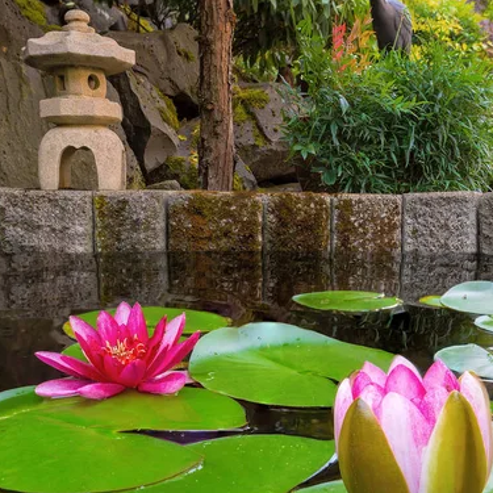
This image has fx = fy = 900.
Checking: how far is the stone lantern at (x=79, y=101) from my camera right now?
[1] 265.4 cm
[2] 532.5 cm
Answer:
1
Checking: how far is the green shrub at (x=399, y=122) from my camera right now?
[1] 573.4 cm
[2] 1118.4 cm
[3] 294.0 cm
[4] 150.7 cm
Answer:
3
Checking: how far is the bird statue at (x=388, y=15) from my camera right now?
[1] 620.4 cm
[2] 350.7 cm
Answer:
2
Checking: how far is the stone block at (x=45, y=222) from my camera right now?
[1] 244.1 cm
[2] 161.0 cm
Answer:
1
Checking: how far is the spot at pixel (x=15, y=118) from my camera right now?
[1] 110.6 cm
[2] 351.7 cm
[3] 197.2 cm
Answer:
2
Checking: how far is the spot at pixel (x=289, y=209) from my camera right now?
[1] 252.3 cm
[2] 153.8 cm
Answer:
1
